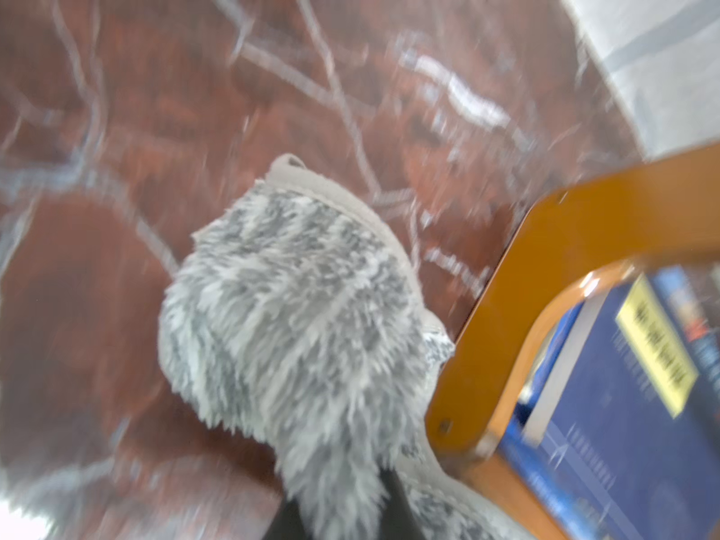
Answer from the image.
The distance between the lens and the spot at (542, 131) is 0.253 metres.
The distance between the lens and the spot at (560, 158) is 0.263 metres.
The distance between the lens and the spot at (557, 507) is 0.172 metres.
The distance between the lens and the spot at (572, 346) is 0.163 metres.
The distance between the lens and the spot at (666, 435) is 0.199 metres.
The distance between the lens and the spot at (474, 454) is 0.135 metres.
